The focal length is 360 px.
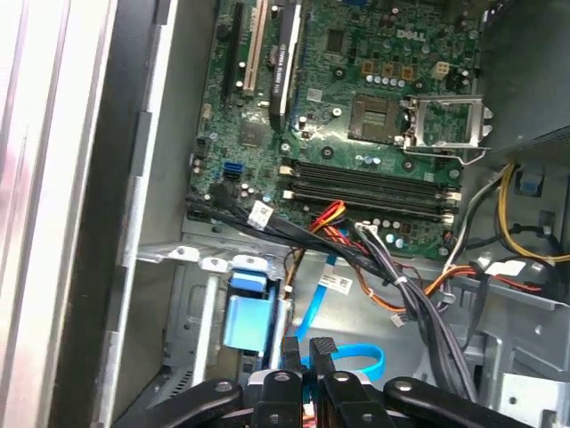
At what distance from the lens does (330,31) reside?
0.330 m

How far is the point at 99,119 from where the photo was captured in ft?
0.549

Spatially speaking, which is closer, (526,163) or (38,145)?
(526,163)

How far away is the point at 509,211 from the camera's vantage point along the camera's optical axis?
1.095 ft

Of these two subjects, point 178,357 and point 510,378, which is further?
point 178,357

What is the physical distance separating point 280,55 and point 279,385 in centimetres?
22.6

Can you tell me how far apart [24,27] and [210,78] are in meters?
0.199

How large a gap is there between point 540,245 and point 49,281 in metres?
0.473

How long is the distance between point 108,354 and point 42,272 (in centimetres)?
22.9

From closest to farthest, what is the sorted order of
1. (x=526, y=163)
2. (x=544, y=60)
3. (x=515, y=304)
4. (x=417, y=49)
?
(x=515, y=304) < (x=544, y=60) < (x=526, y=163) < (x=417, y=49)

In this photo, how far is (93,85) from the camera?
34.6 centimetres

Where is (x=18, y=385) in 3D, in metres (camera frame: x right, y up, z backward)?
(-0.257, -0.163, -0.339)

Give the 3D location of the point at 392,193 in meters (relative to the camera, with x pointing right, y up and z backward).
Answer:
(0.098, 0.022, -0.318)

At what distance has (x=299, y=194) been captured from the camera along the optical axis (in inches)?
11.66

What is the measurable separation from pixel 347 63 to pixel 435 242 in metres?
0.185

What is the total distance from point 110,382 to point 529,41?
36.0cm

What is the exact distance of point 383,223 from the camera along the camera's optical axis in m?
0.315

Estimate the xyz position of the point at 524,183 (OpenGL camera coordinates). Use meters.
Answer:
(0.230, 0.033, -0.333)

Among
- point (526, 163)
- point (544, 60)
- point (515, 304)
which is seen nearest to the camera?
point (515, 304)

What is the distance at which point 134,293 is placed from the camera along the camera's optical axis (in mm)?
244

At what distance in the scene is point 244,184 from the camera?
1.030 feet

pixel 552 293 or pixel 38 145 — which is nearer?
pixel 552 293

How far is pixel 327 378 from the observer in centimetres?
11.6
